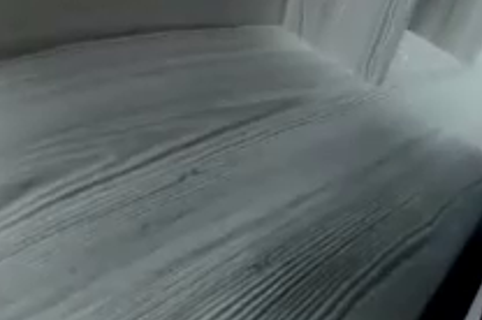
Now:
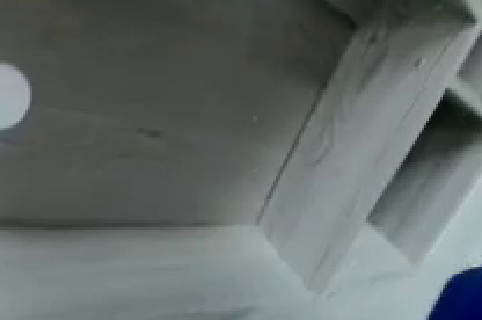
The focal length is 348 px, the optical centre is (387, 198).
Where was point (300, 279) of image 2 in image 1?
[348, 71]
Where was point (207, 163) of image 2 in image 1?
out of view
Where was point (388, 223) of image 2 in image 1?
[430, 24]
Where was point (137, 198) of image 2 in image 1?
out of view
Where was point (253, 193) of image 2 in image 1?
out of view
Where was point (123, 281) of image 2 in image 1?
[115, 88]
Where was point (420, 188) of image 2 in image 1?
out of view
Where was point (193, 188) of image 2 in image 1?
out of view
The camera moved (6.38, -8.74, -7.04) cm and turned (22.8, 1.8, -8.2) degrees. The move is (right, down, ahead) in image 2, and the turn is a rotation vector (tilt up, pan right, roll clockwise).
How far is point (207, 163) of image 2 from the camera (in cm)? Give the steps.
Same point in image 1: out of view, so can't triangulate
Depth by eye ≈ 33.7 cm
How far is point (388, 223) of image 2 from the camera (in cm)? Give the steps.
Same point in image 1: (430, 24)
Lens distortion: too large to triangulate
Depth by eye ≈ 63.1 cm
